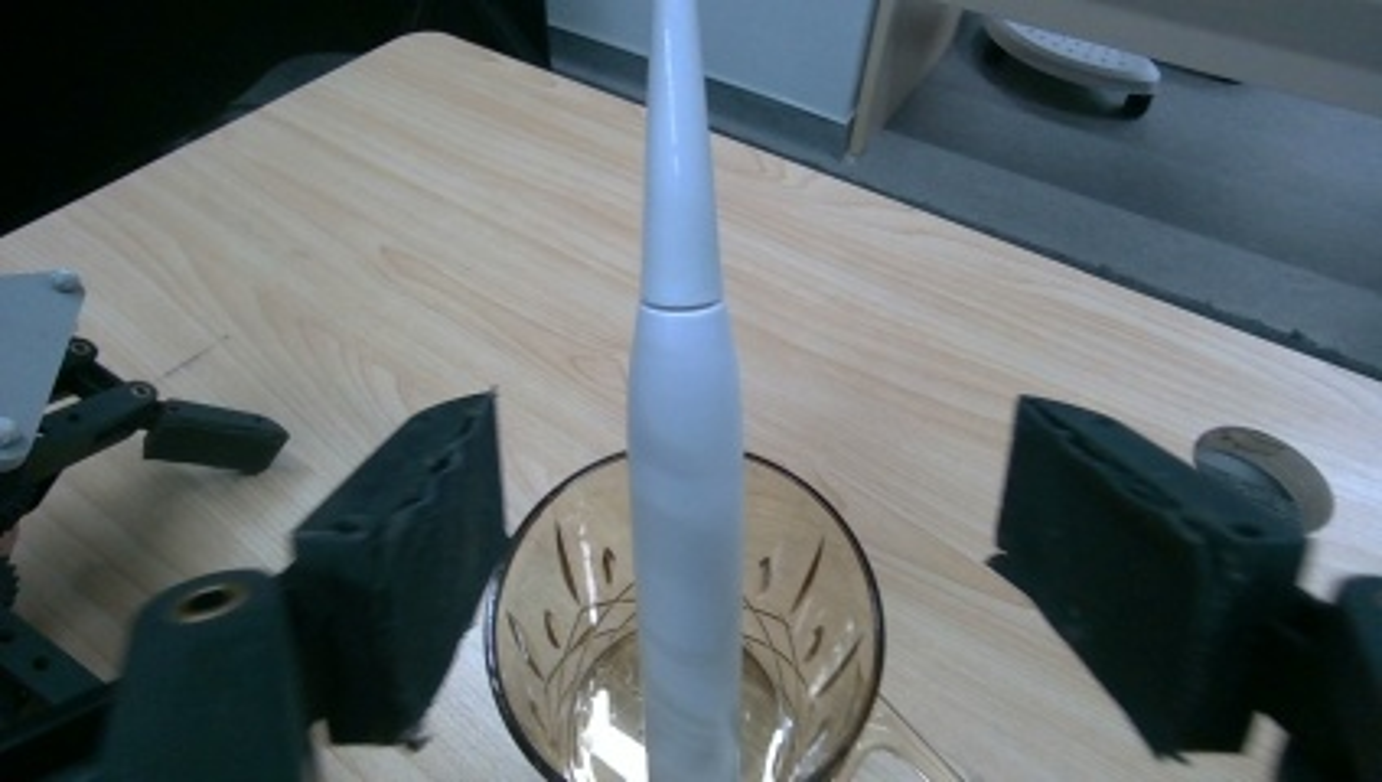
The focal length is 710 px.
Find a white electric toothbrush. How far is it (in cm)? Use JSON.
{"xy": [686, 425], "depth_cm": 13.0}
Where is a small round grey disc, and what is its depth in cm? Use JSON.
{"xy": [1266, 474], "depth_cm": 27.9}
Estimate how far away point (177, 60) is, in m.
1.139
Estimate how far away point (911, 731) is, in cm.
21.7
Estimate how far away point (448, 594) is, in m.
0.075
